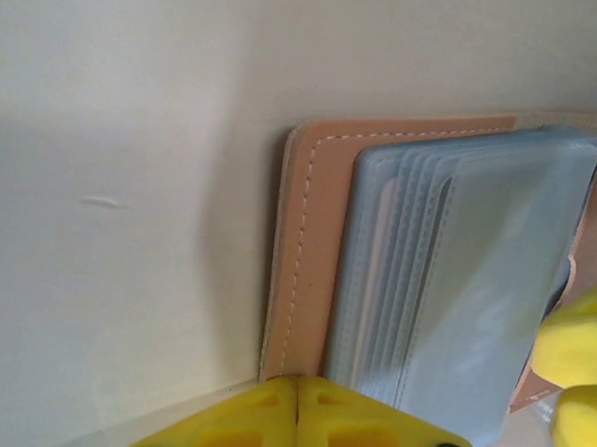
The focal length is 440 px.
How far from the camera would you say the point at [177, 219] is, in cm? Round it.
6
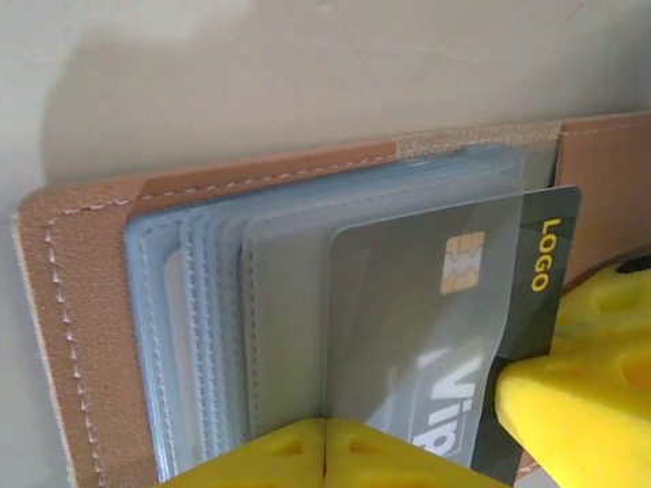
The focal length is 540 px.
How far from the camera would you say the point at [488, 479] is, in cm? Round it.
7
